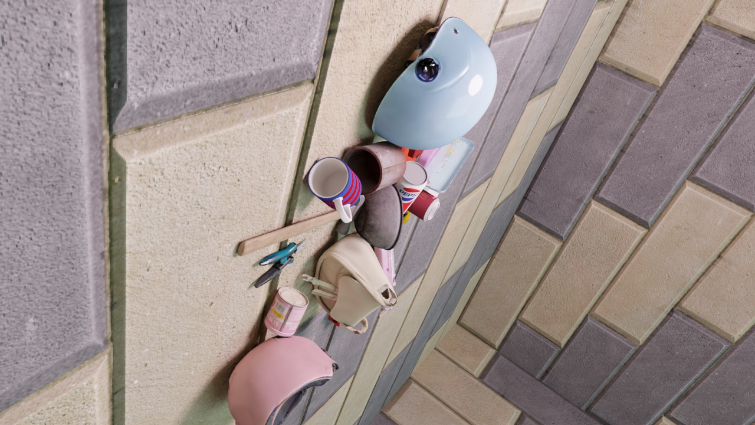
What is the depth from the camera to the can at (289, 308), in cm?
107.9
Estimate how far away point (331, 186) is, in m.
0.90
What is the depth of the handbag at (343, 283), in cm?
117.1
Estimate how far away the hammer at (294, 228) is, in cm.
99.4
